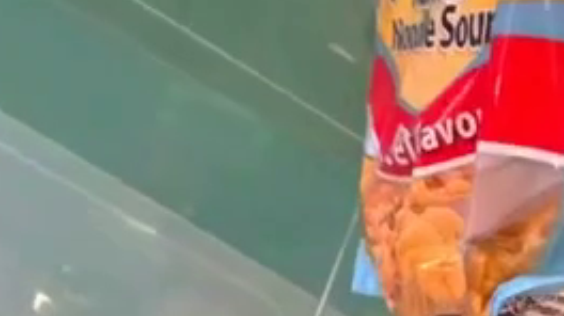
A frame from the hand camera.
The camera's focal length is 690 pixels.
Input: how far is the surface at (236,176) from the surface at (101,118) in real life
Output: About 5.1 centimetres, straight-line.
Input: how far is the surface at (332,131) from the surface at (522,146) in real life
Output: About 15.0 centimetres, straight-line.
Input: how far is the surface at (165,214) from the surface at (50,186) in real life
Output: About 4.5 centimetres, straight-line.
Input: the depth at the surface at (332,131)?
Output: Roughly 24.7 centimetres.
